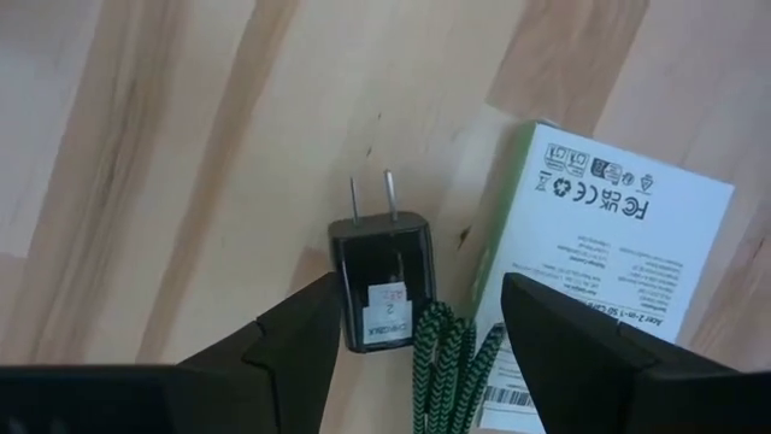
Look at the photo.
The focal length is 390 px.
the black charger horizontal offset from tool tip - 12 mm to the left.
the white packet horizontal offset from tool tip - 69 mm to the right.
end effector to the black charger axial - 10 mm.
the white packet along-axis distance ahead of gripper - 36 mm.
